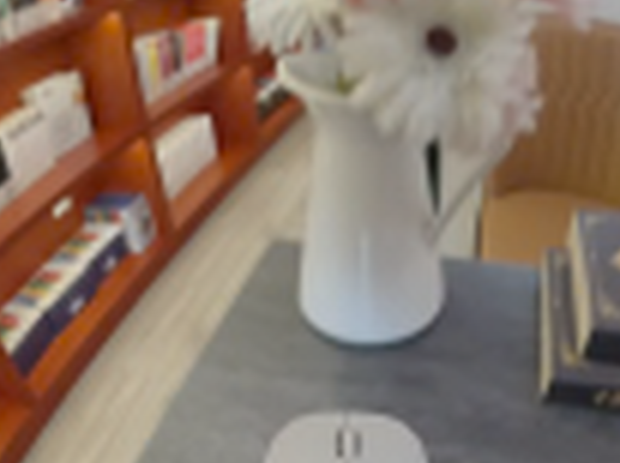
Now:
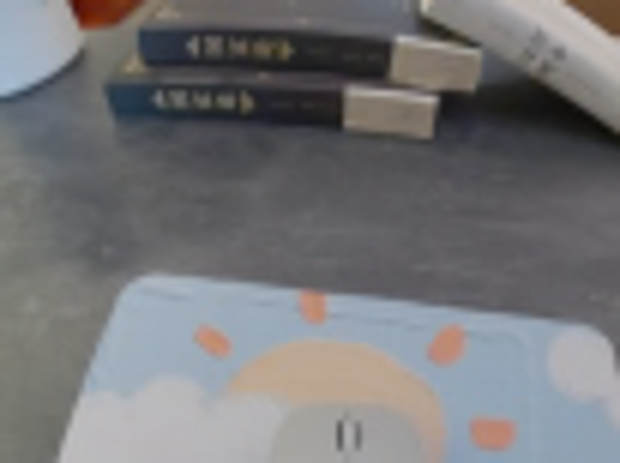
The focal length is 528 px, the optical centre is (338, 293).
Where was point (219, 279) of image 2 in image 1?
out of view
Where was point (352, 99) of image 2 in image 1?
out of view
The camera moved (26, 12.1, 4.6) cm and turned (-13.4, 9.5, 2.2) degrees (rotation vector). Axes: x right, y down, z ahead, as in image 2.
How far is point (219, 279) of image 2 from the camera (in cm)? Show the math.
Match in image 1: out of view, so can't triangulate
Depth ≈ 26.7 cm
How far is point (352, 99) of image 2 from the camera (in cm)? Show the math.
Match in image 1: out of view, so can't triangulate
Depth ≈ 32.9 cm
